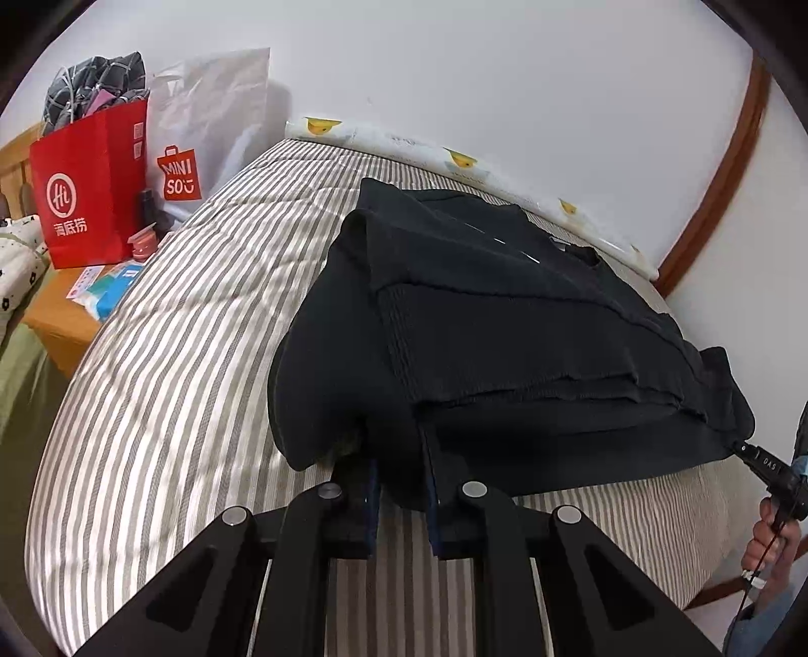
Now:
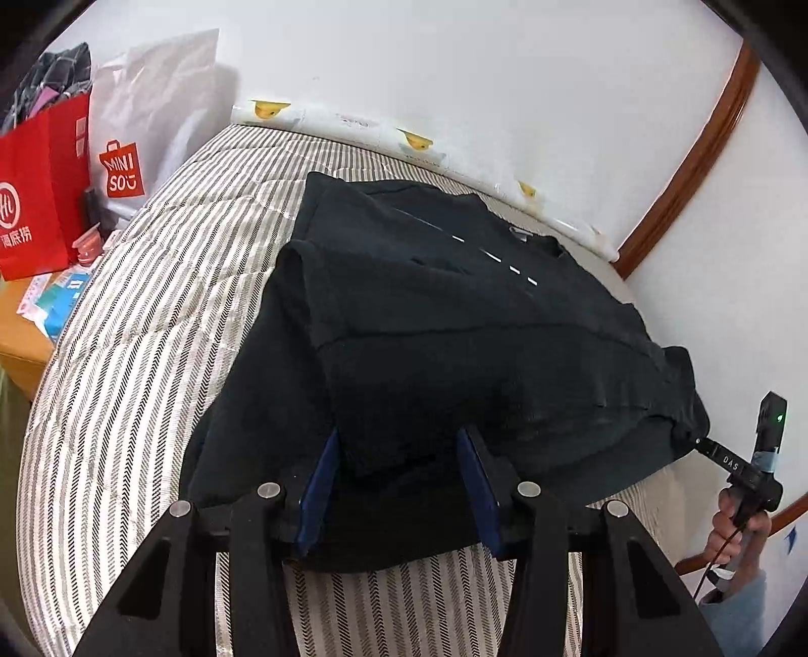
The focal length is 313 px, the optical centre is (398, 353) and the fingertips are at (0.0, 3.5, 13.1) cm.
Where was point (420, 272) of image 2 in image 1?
[468, 248]
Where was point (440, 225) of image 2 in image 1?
[483, 229]
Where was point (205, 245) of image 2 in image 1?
[267, 236]
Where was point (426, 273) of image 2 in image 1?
[473, 249]
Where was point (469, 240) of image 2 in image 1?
[509, 243]
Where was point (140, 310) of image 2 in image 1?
[203, 283]
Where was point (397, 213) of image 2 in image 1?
[444, 216]
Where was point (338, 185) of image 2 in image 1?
[390, 190]
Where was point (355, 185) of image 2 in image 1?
[406, 192]
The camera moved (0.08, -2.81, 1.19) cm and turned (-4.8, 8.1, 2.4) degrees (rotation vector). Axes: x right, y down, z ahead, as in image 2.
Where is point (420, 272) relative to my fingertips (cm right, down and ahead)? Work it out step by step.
Same point in image 1: (468, 248)
Lens distortion: too large to triangulate
Depth ≈ 15.2 cm
Right of the camera = (x - centre x) × depth / focal length = (420 - 398) × 15.2 / 313 = 1.1 cm
Down from the camera = (y - centre y) × depth / focal length = (272 - 353) × 15.2 / 313 = -3.9 cm
From the fingertips = (right, down, depth) - fingertips = (1.1, -3.9, 15.2) - (0.0, 3.5, 13.1) = (1.1, -7.4, 2.1) cm
If I closed now, would that point be between the fingertips? no
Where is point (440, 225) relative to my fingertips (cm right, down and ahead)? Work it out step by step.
Same point in image 1: (483, 229)
Lens distortion: too large to triangulate
Depth ≈ 29.4 cm
Right of the camera ≈ 4.1 cm
Down from the camera ≈ -12.8 cm
From the fingertips = (right, down, depth) - fingertips = (4.1, -12.8, 29.4) - (0.0, 3.5, 13.1) = (4.1, -16.3, 16.3) cm
If I closed now, would that point be between the fingertips? no
